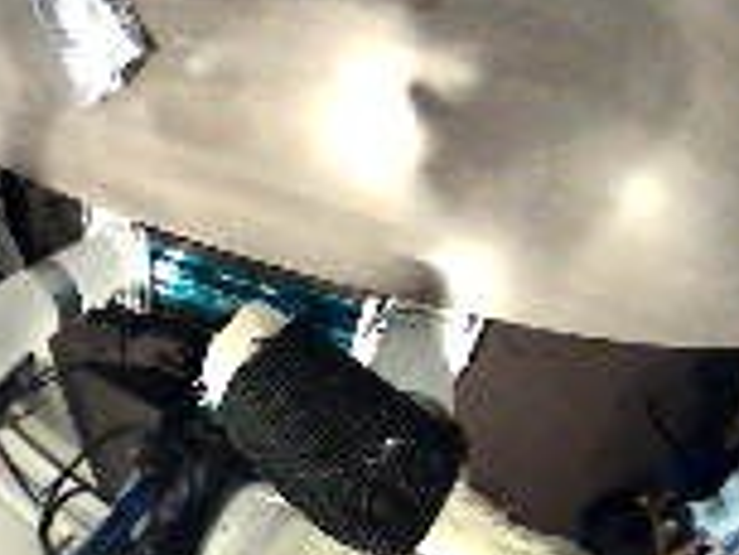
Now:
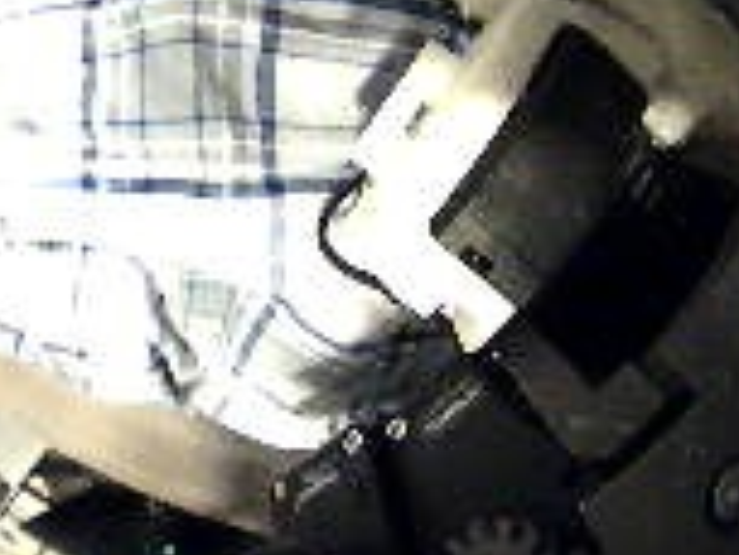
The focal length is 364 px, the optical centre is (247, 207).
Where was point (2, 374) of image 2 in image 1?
[119, 134]
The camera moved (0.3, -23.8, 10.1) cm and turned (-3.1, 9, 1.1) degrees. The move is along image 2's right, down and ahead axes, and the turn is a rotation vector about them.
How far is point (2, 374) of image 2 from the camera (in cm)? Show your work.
In image 1: (119, 134)
Lens distortion: too large to triangulate
Depth by eye ≈ 25.3 cm
